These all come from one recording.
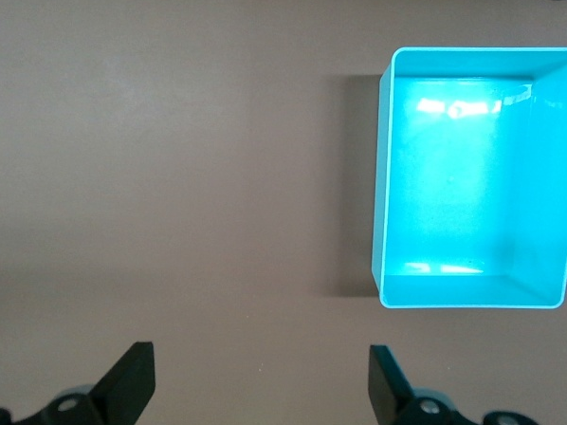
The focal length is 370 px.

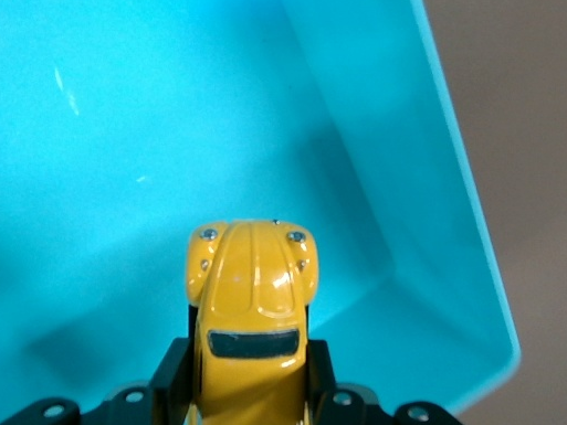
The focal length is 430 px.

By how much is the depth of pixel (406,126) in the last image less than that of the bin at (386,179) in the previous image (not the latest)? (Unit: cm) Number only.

26.4

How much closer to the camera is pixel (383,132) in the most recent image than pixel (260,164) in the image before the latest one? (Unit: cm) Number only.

33.5

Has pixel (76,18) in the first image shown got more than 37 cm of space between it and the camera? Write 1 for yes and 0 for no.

1

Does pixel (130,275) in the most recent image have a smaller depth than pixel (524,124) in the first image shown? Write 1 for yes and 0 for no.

1

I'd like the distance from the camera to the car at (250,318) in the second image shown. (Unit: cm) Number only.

14.3

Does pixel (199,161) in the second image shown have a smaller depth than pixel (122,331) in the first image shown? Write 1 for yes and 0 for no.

1

